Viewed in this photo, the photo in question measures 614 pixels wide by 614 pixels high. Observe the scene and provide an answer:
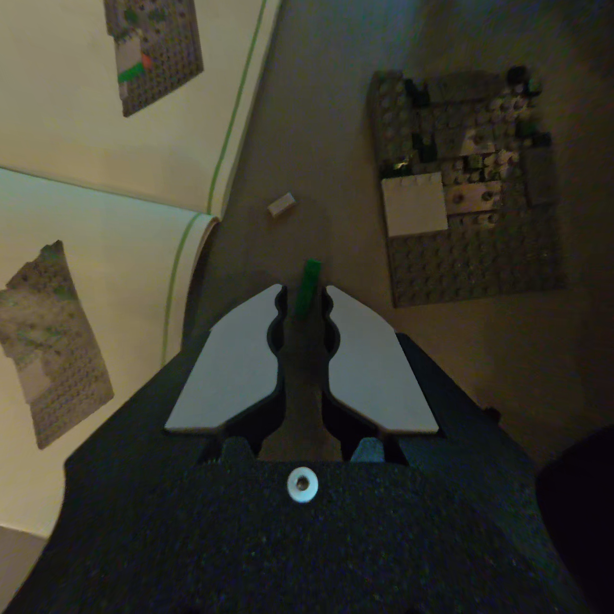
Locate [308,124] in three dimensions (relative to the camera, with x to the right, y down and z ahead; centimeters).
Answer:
(0.1, -10.7, 15.2)

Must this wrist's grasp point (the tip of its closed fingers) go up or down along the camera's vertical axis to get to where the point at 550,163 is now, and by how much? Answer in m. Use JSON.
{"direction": "up", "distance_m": 0.071}

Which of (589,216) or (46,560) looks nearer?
(46,560)

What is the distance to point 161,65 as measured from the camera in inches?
5.89

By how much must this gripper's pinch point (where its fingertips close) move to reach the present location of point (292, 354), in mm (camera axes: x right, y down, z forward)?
(-7, 36, 2)

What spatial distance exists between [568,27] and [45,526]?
412mm

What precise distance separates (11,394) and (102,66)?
0.629ft

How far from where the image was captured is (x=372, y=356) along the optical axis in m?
0.08

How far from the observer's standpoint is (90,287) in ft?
0.41

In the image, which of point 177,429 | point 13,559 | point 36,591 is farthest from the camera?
point 13,559

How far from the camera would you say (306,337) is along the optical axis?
0.15 metres

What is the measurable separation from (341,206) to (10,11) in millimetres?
224

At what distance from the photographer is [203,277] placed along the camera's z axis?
5.80 inches

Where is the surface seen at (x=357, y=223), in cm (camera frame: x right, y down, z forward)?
(2.9, -4.9, 14.9)

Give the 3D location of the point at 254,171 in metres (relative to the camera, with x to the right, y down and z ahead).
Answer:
(-0.031, -0.079, 0.151)

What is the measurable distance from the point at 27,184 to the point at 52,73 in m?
0.07

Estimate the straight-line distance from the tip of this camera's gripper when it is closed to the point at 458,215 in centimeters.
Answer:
9.8

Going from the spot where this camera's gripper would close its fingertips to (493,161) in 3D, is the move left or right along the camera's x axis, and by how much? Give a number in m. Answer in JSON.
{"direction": "right", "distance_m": 0.109}

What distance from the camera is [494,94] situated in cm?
14.8

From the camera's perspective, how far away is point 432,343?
0.15 meters

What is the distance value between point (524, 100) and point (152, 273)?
226 mm

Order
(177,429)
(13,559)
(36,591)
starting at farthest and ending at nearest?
(13,559) → (177,429) → (36,591)

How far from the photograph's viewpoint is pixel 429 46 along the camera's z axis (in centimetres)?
15.3

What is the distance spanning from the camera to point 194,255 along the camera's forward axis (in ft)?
0.41

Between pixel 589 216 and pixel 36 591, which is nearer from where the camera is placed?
pixel 36 591

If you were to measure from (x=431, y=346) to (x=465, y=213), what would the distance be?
0.08 metres

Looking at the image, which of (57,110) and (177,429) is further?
(57,110)
